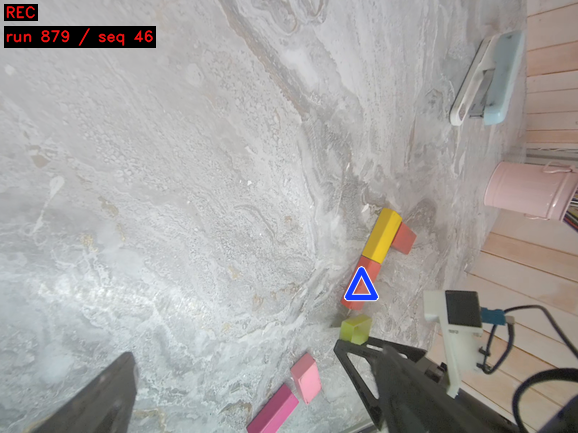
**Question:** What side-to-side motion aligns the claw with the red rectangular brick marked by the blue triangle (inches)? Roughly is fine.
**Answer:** right by 5 in

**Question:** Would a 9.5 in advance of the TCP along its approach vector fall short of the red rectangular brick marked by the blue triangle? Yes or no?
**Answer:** no

